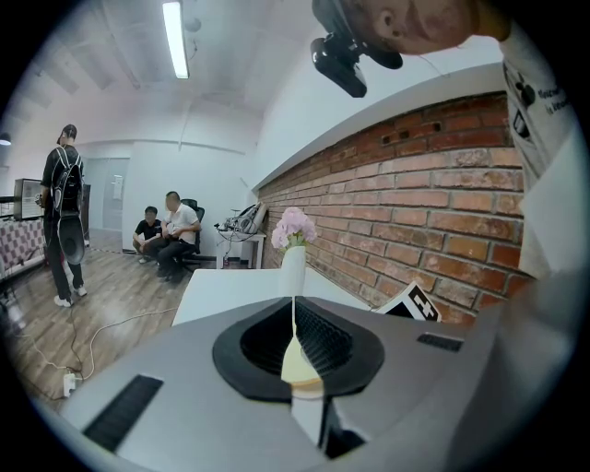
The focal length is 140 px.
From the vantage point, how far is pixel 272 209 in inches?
65.25

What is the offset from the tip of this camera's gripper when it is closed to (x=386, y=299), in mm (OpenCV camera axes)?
(299, 166, 280)

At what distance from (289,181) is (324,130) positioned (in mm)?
748

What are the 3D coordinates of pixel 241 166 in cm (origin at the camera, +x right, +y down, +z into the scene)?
(-104.2, -130.6, 244.0)

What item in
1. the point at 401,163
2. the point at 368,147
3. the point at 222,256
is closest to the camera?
the point at 401,163

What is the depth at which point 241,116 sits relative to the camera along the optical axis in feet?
7.222

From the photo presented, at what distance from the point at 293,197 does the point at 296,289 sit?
35.52 inches

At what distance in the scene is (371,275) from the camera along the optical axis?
46.0 cm

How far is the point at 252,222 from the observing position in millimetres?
1605

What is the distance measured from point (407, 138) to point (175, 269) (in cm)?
259.0

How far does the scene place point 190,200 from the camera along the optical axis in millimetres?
1852

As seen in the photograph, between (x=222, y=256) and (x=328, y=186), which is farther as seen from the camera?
(x=222, y=256)

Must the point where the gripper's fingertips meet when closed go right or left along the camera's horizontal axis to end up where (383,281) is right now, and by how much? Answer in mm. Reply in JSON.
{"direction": "right", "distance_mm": 294}

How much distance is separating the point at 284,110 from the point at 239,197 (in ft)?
5.881

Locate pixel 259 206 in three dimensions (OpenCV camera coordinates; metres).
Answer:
(-0.441, -0.333, 1.682)

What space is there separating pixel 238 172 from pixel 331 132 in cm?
239.6

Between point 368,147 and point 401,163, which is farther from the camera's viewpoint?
point 368,147

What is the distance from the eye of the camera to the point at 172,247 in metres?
1.445

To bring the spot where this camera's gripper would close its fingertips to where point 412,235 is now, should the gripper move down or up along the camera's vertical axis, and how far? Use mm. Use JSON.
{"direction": "up", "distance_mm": 48}

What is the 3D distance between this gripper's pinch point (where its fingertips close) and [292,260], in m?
0.251

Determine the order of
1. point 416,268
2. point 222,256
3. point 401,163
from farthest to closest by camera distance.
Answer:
1. point 222,256
2. point 401,163
3. point 416,268

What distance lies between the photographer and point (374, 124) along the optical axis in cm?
45.2

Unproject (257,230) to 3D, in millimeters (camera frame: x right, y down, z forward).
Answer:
(-465, -34, 1701)

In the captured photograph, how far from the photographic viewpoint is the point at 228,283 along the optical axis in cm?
49.0

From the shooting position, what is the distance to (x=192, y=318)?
269 mm

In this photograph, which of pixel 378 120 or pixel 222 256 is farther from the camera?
pixel 222 256

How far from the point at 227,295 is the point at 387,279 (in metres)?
0.534
